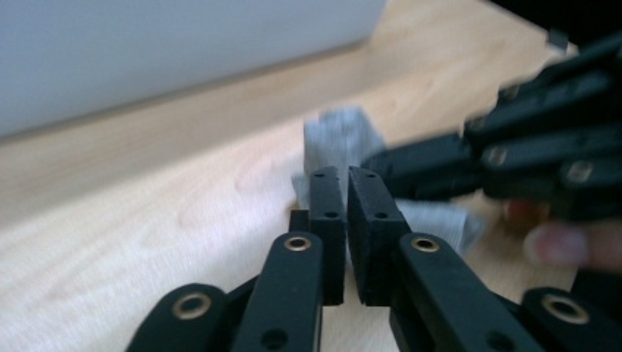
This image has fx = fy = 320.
[INFO] viewer distance to pixel x=577, y=213: 0.094 meters
[INFO] spatial distance pixel x=84, y=276 to pixel x=317, y=24: 0.182 meters
[INFO] pixel x=282, y=165 distance from viewpoint: 0.164 meters
[INFO] deeper object, pixel x=229, y=28 vs pixel x=84, y=276: pixel x=229, y=28
